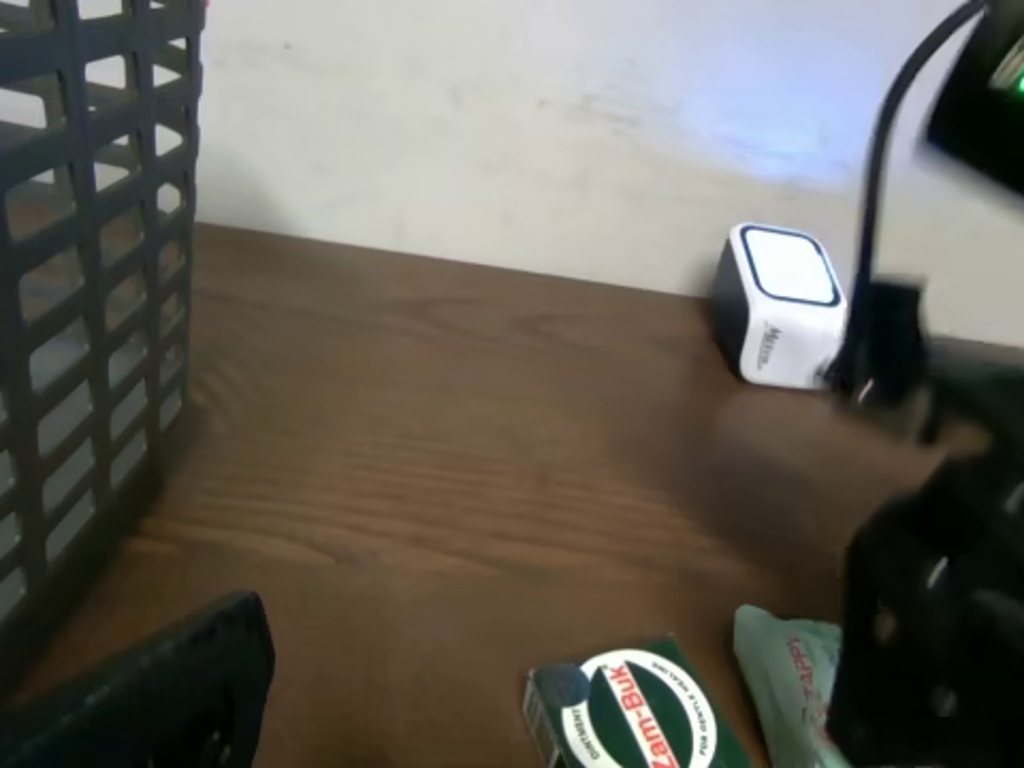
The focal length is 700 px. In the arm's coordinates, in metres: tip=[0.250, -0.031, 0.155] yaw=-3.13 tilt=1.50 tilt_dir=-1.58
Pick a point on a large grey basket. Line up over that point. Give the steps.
Large grey basket: pixel (54, 321)
Going straight down, the gripper lands: below the image
Error right in the image ≈ -0.146 m
Error up in the image ≈ 0.104 m
Image right, in the arm's axes = (cos(yaw), sin(yaw)) = (cos(-3.13), sin(-3.13)) = (-1.000, -0.012)
Image up, in the arm's axes = (-sin(yaw), cos(yaw)) = (0.012, -1.000)
Move = error right · image right + error up · image up = -0.146 · (-1.000, -0.012) + 0.104 · (0.012, -1.000) = (0.147, -0.102) m
Goal = tip + move = (0.250, -0.031) + (0.147, -0.102) = (0.397, -0.133) m
Distance to move = √(0.147² + (-0.102)²) = 0.179 m
Lined up before the move (within 0.02 m)? 0.179 ≥ 0.02, so no
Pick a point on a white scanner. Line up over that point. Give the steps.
White scanner: pixel (784, 310)
Going straight down, the gripper lands: below the image
Error right in the image ≈ 0.147 m
Error up in the image ≈ 0.387 m
Image right, in the arm's axes = (cos(yaw), sin(yaw)) = (cos(-3.13), sin(-3.13)) = (-1.000, -0.012)
Image up, in the arm's axes = (-sin(yaw), cos(yaw)) = (0.012, -1.000)
Move = error right · image right + error up · image up = 0.147 · (-1.000, -0.012) + 0.387 · (0.012, -1.000) = (-0.142, -0.389) m
Goal = tip + move = (0.250, -0.031) + (-0.142, -0.389) = (0.108, -0.420) m
Distance to move = √((-0.142)² + (-0.389)²) = 0.414 m
Lined up before the move (within 0.02 m)? 0.414 ≥ 0.02, so no
